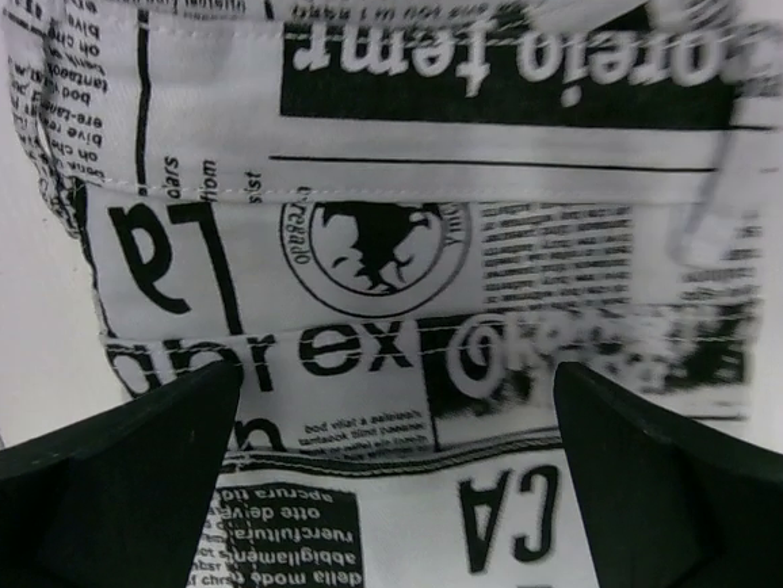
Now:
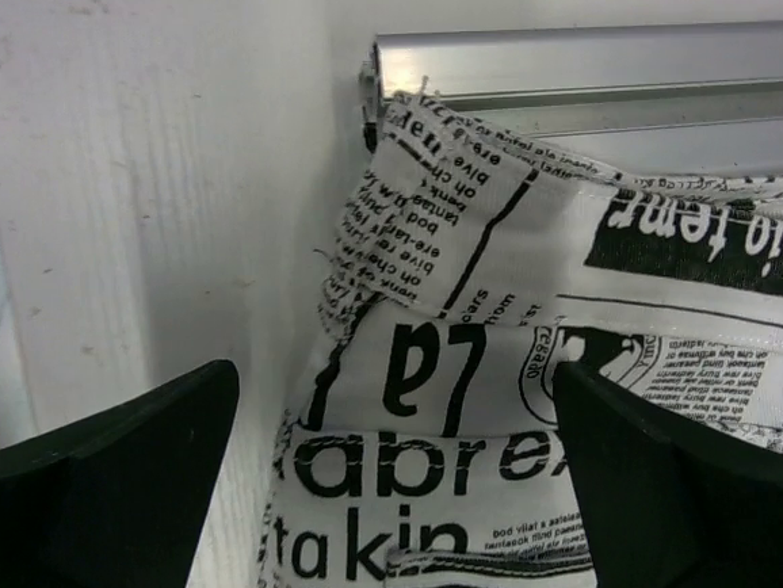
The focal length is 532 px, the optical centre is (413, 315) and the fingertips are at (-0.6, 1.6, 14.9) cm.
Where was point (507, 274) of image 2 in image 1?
[188, 136]
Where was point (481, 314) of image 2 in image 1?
[191, 188]
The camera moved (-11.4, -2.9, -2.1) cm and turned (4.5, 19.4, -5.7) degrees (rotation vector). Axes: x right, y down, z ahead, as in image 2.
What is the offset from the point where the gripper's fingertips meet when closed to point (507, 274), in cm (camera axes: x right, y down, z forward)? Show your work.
Match in image 1: (188, 136)
Lens distortion: small
With the camera's turn undone = (188, 136) rotated by (-4.5, -19.4, 5.7) degrees = (-36, 110)
Disparity in x = -36 - 507 = -543 px
Pixels from centre = -36 - 413 = -449 px
Depth = (focal length * move right - pixels from centre * move ahead) / disparity = (532 * (-11.4) - (-449) * (-2.1)) / (-543) = (-6064.8 - 942.9) / (-543) = -7007.7 / (-543) = 12.9 cm
Right of the camera = (x - centre x) * depth / focal length = (507 - 413) * 12.9 / 532 = 2.3 cm
Down from the camera = (y - centre y) * depth / focal length = (274 - 315) * 12.9 / 532 = -1.0 cm
Offset = (right, down, depth) - fingertips = (2.3, -1.0, 12.9) - (-0.6, 1.6, 14.9) = (2.9, -2.6, -2.0) cm
Between the fingers? no
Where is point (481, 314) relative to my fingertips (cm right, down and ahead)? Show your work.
Match in image 1: (191, 188)
Lens distortion: small
With the camera's turn undone = (191, 188) rotated by (-4.5, -19.4, 5.7) degrees = (-42, 172)
Disparity in x = -42 - 481 = -523 px
Pixels from centre = -42 - 413 = -455 px
Depth = (focal length * move right - pixels from centre * move ahead) / disparity = (532 * (-11.4) - (-455) * (-2.1)) / (-523) = (-6064.8 - 955.5) / (-523) = -7020.3 / (-523) = 13.4 cm
Right of the camera = (x - centre x) * depth / focal length = (481 - 413) * 13.4 / 532 = 1.7 cm
Down from the camera = (y - centre y) * depth / focal length = (314 - 315) * 13.4 / 532 = 0.0 cm
Offset = (right, down, depth) - fingertips = (1.7, 0.0, 13.4) - (-0.6, 1.6, 14.9) = (2.3, -1.6, -1.5) cm
Between the fingers? no
